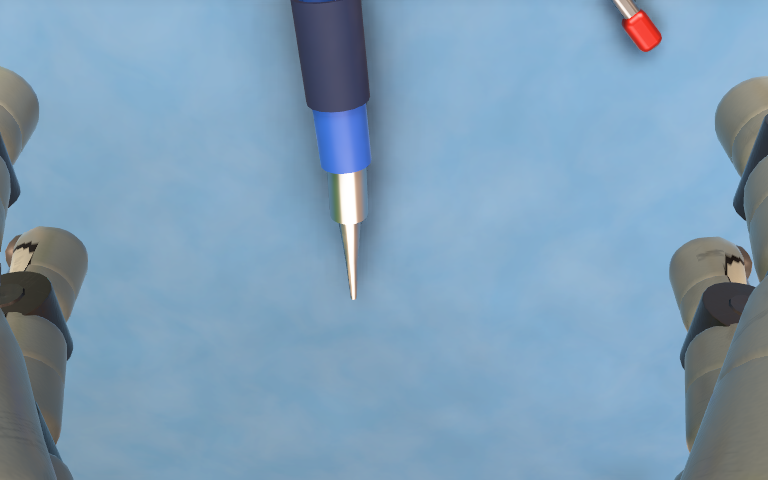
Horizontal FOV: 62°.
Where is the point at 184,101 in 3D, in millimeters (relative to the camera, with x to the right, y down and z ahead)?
(-109, -75, 347)

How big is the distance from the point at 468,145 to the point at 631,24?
0.335 feet

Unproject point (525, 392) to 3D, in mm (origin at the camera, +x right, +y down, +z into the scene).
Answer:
(105, 114, 475)

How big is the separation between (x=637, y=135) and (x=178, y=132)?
0.842 feet

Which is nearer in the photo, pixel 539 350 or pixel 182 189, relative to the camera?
pixel 182 189

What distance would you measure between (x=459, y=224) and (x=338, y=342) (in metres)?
0.127

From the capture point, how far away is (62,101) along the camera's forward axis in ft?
1.143

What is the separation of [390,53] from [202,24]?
97 mm

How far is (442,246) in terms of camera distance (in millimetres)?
400

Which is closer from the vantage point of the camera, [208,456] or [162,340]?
[162,340]

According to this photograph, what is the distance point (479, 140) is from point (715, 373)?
10.29 inches

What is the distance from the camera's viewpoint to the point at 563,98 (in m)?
0.344

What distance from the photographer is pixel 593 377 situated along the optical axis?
465 millimetres

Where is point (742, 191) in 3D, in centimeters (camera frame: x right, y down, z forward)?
(6.1, -0.8, 10.8)

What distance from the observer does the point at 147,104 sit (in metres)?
0.349

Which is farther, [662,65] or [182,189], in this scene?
[182,189]

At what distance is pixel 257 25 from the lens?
324 mm

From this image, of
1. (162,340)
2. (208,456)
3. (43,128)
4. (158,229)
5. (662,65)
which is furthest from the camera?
(208,456)

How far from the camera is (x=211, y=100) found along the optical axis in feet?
1.138

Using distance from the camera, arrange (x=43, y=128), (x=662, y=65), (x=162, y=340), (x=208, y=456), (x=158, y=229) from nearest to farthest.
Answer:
1. (x=662, y=65)
2. (x=43, y=128)
3. (x=158, y=229)
4. (x=162, y=340)
5. (x=208, y=456)

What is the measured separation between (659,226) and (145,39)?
312 mm

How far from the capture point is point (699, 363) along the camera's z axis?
114 millimetres

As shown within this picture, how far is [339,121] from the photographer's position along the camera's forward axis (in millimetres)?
320
